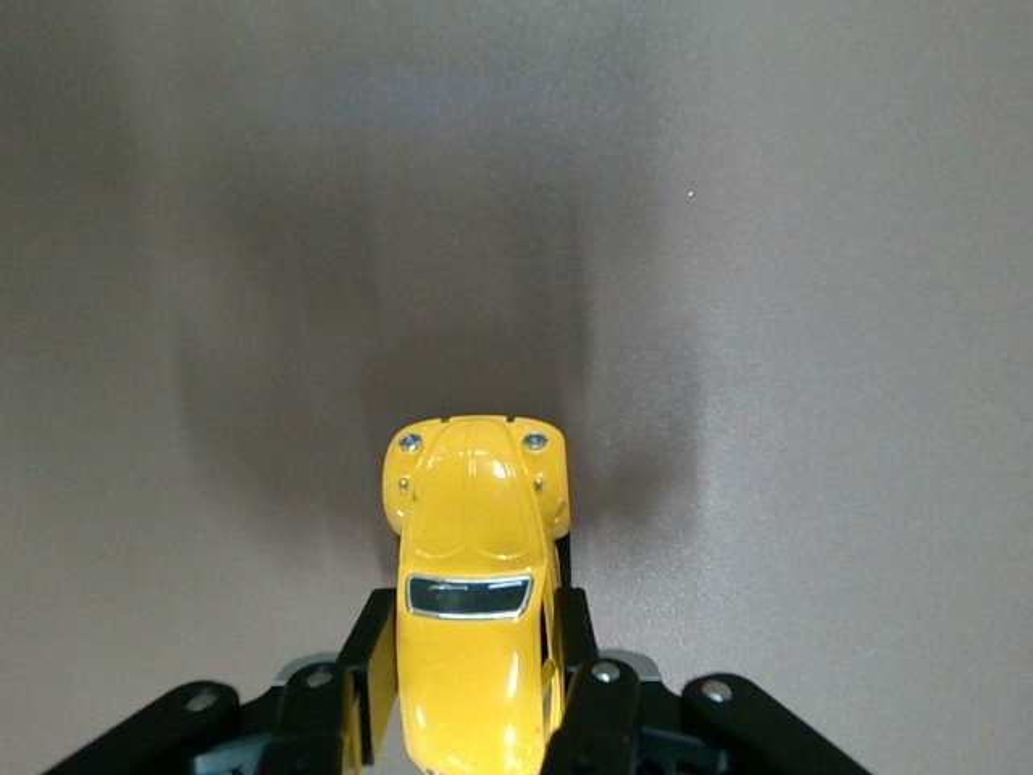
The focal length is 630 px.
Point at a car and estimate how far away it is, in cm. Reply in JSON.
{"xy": [470, 606], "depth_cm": 13.6}
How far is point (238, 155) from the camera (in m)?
0.164
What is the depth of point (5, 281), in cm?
17.2
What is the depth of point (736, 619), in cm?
17.1
